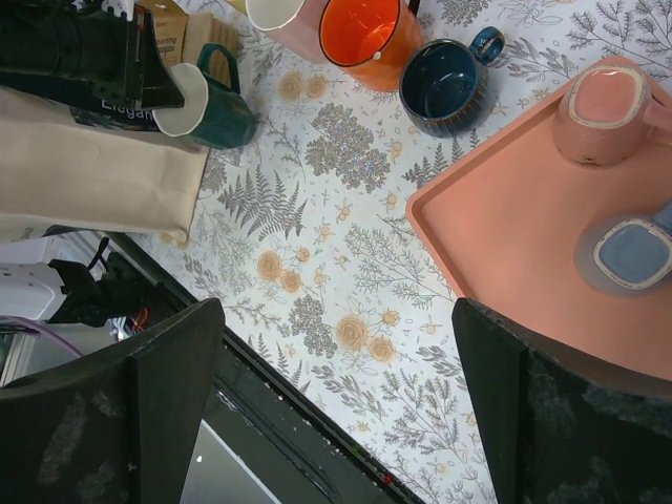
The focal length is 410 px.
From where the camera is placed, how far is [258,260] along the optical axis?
0.56 metres

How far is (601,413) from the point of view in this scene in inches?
2.57

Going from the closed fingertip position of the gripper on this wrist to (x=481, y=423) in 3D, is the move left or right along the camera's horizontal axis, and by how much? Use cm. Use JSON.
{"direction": "right", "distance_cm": 4.4}

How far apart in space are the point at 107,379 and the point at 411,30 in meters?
0.42

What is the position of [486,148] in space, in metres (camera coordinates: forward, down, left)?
(0.380, -0.100, -0.136)

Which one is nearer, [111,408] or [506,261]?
[111,408]

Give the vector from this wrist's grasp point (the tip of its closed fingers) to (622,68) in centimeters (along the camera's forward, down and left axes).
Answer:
(12.3, -14.5, -19.1)

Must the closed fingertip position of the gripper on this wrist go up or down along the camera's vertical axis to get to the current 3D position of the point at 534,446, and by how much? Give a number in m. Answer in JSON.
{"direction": "down", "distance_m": 0.022}

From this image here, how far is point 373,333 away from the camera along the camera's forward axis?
18.80 inches

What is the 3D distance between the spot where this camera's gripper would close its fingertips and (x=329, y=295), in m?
0.36

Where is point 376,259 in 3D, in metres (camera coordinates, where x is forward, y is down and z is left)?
(0.476, 0.004, -0.042)

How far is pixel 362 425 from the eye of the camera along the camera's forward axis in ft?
1.58

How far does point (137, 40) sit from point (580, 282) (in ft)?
1.55

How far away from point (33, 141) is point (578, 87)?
53.8 cm

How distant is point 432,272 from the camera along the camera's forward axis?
1.456 feet

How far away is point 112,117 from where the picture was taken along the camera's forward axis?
55.6cm

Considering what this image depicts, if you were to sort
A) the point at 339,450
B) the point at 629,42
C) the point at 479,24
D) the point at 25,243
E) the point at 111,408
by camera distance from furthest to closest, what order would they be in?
1. the point at 25,243
2. the point at 339,450
3. the point at 479,24
4. the point at 629,42
5. the point at 111,408

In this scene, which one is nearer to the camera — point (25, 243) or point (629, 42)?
point (629, 42)

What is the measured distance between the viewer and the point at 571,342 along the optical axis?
0.36m

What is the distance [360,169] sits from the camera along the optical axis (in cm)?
48.6

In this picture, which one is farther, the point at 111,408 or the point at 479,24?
the point at 479,24

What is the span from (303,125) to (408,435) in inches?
15.47

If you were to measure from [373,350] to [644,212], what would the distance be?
29.4cm

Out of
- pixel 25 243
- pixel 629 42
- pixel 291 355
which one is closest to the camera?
pixel 629 42

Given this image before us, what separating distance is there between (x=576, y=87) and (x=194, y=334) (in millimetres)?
302

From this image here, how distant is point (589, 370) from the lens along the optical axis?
80 mm

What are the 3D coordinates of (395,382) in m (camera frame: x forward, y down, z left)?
(0.464, 0.143, -0.062)
